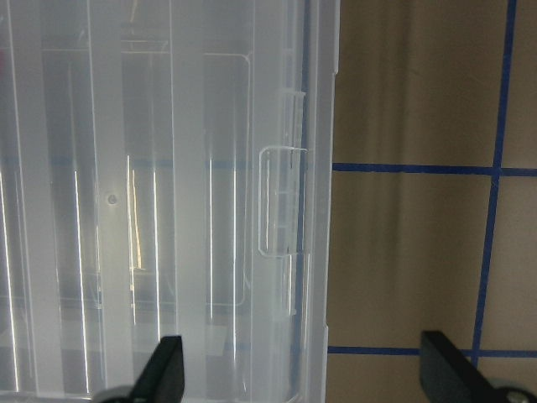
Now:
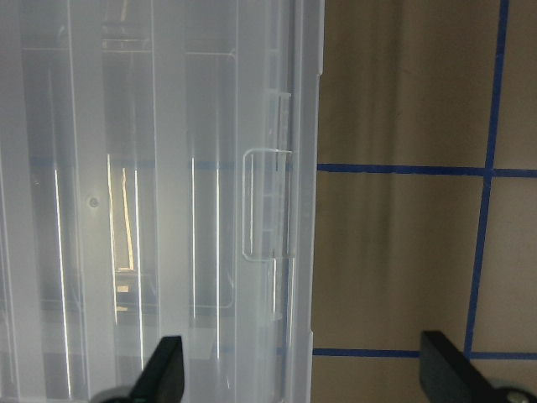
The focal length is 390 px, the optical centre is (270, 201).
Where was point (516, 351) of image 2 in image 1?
[524, 348]
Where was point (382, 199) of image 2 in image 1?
[392, 198]
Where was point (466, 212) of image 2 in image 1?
[474, 211]
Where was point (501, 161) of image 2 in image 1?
[508, 160]
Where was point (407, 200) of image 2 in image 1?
[417, 199]
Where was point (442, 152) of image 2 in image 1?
[451, 152]
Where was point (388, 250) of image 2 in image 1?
[398, 248]
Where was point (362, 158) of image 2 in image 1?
[372, 157]
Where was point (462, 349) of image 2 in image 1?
[470, 347]
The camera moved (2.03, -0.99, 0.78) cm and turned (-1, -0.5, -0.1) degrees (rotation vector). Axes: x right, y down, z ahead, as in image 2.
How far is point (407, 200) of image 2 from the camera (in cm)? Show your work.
In image 1: (417, 199)
Lens distortion: small
Corrected for the turn = (417, 199) rotated by (1, 0.5, 0.1) degrees = (421, 192)
Shift in x = 421 - 407 = 14 px
Pixels from centre = 421 - 270 = 151 px
Depth = (focal length * move right - pixels from centre * move ahead) / shift = (390 * 2.03 - 151 * 0.78) / 14 = (791.7 - 117.78) / 14 = 673.92 / 14 = 48.1 cm
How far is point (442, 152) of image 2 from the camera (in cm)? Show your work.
In image 1: (451, 152)
Lens distortion: small
Corrected for the turn = (451, 152) rotated by (1, 0.5, 0.1) degrees = (456, 145)
Shift in x = 456 - 442 = 14 px
Pixels from centre = 456 - 270 = 186 px
Depth = (focal length * move right - pixels from centre * move ahead) / shift = (390 * 2.03 - 186 * 0.78) / 14 = (791.7 - 145.08) / 14 = 646.62 / 14 = 46.2 cm
